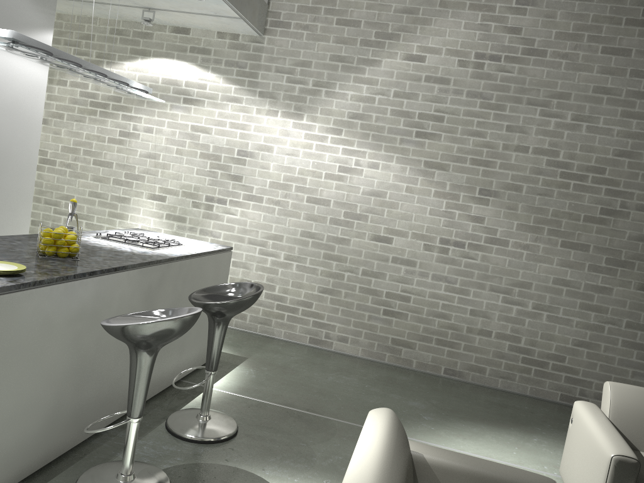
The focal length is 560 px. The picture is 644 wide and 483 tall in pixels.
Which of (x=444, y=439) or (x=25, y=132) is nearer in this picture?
(x=444, y=439)

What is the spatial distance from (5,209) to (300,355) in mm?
2879

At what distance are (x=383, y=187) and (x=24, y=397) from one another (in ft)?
12.2

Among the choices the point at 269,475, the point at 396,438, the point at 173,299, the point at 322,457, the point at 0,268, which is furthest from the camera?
the point at 173,299

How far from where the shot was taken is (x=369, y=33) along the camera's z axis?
5367 mm

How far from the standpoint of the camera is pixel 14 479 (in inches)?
99.9

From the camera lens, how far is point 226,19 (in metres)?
5.22

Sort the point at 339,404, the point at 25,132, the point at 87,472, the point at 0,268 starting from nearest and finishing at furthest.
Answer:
the point at 0,268, the point at 87,472, the point at 339,404, the point at 25,132

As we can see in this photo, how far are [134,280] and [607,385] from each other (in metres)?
2.95

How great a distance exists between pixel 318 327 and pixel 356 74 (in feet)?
8.31

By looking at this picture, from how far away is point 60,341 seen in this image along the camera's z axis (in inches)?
106

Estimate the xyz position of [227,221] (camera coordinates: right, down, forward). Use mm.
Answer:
(-981, -205, 5781)

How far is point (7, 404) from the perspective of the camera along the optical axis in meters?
2.41

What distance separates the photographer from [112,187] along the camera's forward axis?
19.8 feet

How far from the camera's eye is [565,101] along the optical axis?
16.5ft

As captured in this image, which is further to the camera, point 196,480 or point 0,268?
point 196,480

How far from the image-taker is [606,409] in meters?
3.40

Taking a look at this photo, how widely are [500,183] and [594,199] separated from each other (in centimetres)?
83

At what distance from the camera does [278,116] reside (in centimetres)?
561

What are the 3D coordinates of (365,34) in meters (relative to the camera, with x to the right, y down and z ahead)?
(0.42, -1.99, 5.38)

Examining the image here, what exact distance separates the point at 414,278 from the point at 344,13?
8.74 ft

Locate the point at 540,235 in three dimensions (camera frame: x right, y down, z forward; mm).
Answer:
(2012, -55, 5136)

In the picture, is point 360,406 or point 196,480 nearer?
point 196,480
